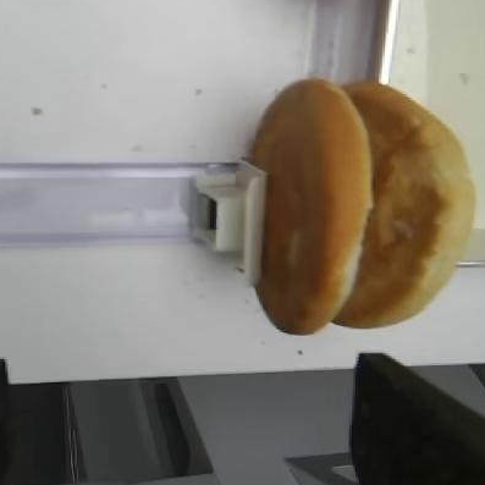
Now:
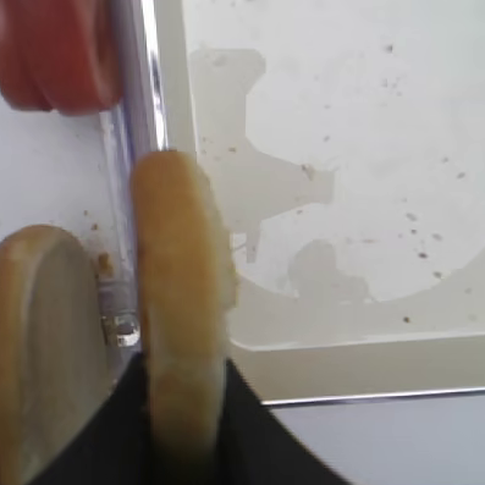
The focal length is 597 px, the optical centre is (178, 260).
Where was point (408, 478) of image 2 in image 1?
[483, 350]
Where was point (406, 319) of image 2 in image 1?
out of view
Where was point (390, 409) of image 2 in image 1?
[480, 289]
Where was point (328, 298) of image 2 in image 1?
hidden
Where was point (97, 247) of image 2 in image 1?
hidden
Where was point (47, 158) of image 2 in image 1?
[255, 37]
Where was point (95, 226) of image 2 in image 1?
hidden
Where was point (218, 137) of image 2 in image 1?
[400, 37]
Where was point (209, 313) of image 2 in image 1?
moved
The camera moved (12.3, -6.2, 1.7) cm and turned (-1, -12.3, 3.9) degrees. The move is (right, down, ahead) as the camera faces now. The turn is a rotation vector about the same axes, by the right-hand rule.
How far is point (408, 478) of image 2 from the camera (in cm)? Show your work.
Match in image 1: (483, 350)
Lens distortion: small
With the camera's turn undone = (483, 350) rotated by (1, 12.3, -3.9) degrees = (673, 323)
Shift in x = 673 - 408 = 265 px
Pixels from centre = 673 - 178 = 495 px
Depth = (focal length * move right - pixels from centre * move ahead) / shift = (597 * 12.3 - 495 * 1.7) / 265 = (7343.1 - 841.5) / 265 = 6501.6 / 265 = 24.5 cm
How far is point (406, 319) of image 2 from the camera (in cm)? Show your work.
Match in image 1: out of view, so can't triangulate
Estimated depth ~ 22.4 cm
